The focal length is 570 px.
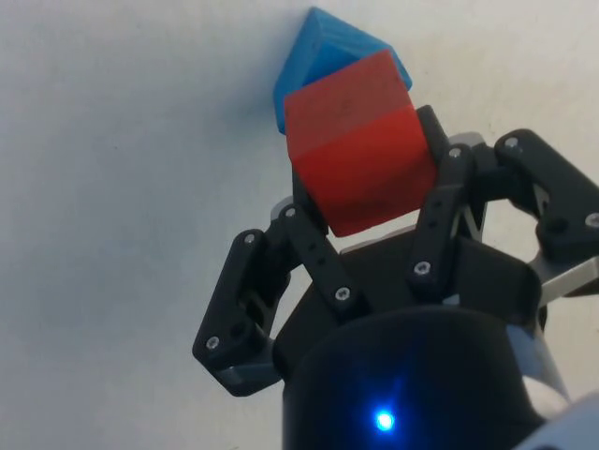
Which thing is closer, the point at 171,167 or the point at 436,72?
the point at 436,72

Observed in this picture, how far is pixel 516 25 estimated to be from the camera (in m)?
0.308

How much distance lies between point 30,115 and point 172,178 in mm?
84

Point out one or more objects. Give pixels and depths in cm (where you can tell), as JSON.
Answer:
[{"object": "red cube", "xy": [360, 156]}, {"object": "blue cube", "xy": [314, 56], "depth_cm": 26.0}]

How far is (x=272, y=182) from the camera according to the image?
355 millimetres

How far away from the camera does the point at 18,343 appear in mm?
424

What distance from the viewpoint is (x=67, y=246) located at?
37.3 centimetres

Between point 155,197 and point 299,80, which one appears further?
point 155,197

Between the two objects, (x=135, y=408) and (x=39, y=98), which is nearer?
(x=39, y=98)

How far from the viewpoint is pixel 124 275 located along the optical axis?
39.2cm

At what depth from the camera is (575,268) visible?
0.142 metres

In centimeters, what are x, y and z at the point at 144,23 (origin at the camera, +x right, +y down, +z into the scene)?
(-8.0, -10.7, 29.2)

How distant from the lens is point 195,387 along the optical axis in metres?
0.471

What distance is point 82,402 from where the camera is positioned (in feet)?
1.547

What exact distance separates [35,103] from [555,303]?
38.7 centimetres

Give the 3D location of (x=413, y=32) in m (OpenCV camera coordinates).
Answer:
(0.060, -0.108, 0.305)

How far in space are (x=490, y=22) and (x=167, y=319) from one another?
0.289 m

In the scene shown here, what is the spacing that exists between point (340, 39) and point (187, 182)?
13.5 cm
